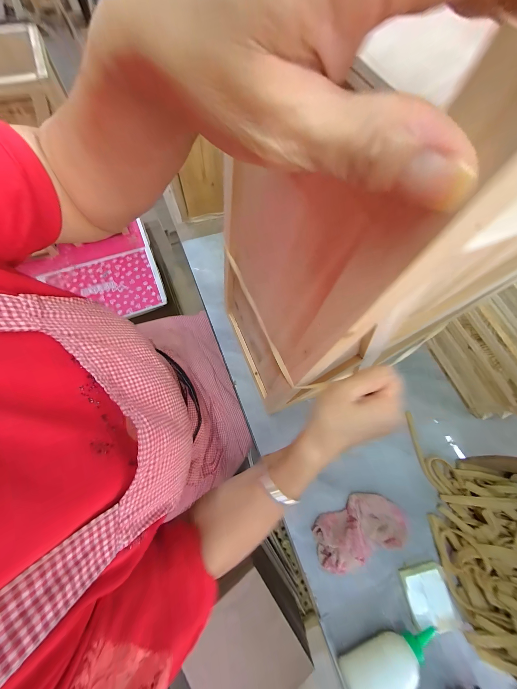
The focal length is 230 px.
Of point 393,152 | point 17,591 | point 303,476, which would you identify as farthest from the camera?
point 303,476

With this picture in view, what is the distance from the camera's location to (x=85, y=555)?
0.484 ft

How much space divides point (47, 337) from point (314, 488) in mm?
457

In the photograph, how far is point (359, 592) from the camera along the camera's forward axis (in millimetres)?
360

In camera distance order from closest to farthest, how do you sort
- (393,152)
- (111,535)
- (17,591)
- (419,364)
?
(393,152) < (17,591) < (111,535) < (419,364)

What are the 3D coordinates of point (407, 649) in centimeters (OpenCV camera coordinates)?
(21.1, 43.2, 31.9)

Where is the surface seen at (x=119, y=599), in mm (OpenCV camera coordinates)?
(-99, 182, 161)

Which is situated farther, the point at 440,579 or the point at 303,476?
the point at 440,579

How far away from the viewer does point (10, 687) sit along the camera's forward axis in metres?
0.105

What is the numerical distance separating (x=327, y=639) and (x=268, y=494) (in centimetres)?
31.1

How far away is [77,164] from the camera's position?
17.1 centimetres

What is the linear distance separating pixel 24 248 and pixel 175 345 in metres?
0.381

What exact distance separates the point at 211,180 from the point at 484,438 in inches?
31.94

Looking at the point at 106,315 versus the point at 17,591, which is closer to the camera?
the point at 17,591

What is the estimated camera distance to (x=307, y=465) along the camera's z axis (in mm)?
230

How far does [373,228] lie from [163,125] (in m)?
0.127

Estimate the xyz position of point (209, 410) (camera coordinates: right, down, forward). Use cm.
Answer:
(-11.0, 14.8, 50.4)

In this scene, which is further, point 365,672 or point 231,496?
point 365,672

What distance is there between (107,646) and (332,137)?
0.293 metres

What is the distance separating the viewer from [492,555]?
340mm

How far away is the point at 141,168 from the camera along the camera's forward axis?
16.3 centimetres

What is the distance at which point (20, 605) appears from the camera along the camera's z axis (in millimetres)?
117

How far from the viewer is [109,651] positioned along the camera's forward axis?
0.143 m
